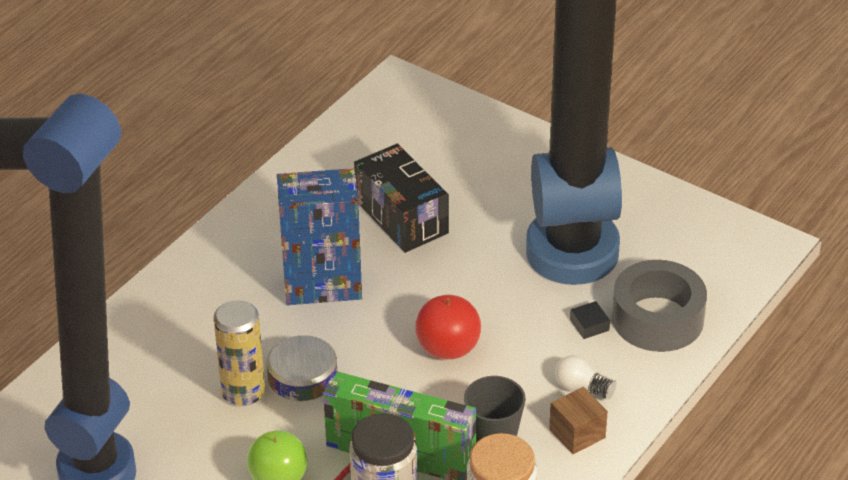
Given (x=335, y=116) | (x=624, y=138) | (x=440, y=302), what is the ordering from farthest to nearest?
(x=624, y=138) → (x=335, y=116) → (x=440, y=302)

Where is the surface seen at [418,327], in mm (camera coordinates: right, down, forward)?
(-7, 106, 2547)

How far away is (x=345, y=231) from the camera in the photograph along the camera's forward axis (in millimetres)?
2571

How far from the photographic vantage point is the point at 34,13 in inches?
163.78

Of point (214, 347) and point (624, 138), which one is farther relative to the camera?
point (624, 138)

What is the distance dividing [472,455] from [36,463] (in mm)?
527

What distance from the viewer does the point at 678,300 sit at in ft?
8.655

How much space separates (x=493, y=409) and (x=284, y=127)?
1.516 metres

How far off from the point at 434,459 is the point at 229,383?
0.880 feet

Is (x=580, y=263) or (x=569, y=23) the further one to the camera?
(x=580, y=263)

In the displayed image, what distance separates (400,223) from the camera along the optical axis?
2690mm

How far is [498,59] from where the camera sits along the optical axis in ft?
13.250

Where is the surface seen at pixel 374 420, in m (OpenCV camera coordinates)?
(-0.055, 0.202, 2.350)

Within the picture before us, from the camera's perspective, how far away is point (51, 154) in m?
2.042

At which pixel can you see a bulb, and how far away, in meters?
(583, 375), 2.506 meters

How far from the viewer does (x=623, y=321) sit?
258.0 centimetres

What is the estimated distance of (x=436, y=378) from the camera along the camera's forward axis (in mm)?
2552

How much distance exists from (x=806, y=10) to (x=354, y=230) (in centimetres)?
183.9

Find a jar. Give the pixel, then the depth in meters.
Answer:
(383, 449), 2.319 meters
